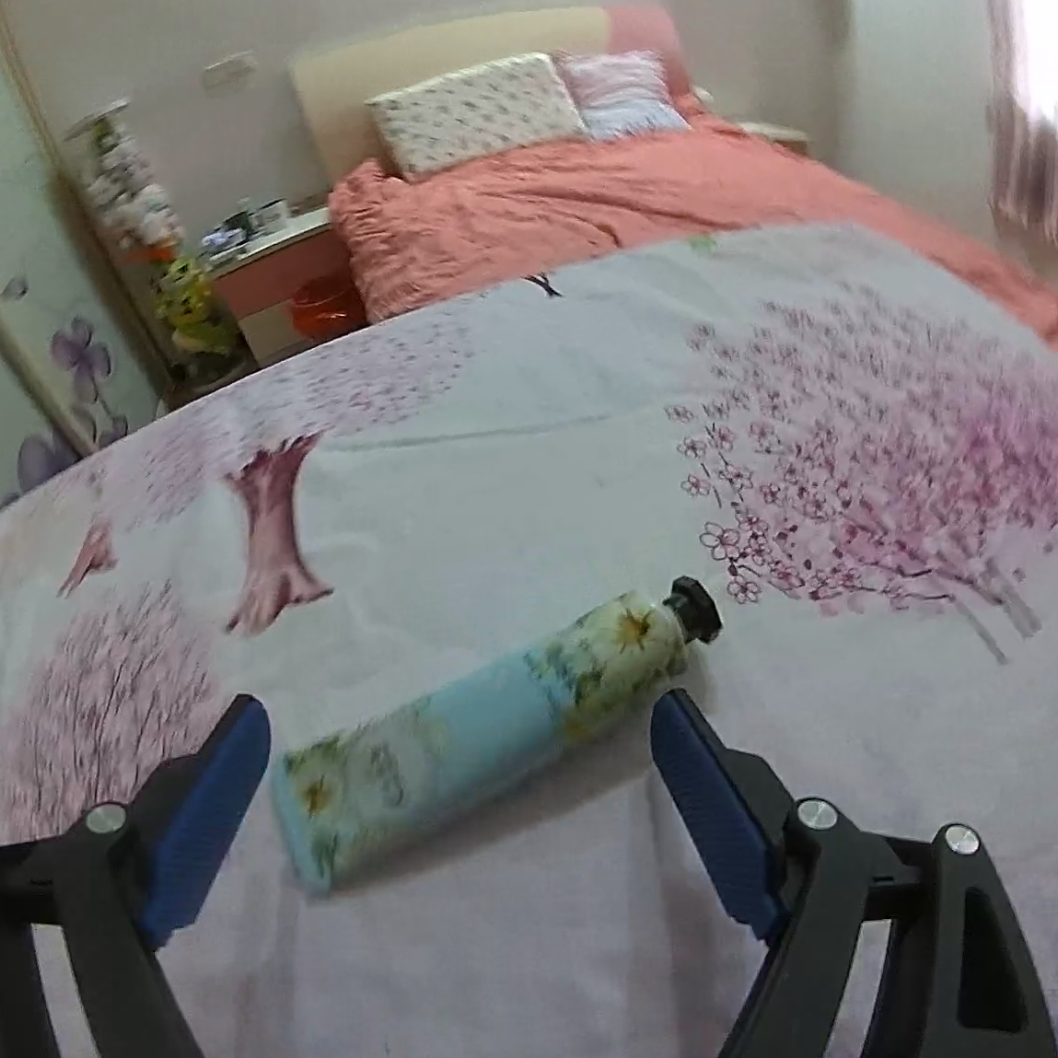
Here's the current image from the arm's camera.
Looking at the floral cream tube, how wide is it, in mm?
Answer:
roughly 27 millimeters
What's the camera depth reading for the flowered sheet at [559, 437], in mm?
Answer:
Depth: 190 millimeters.
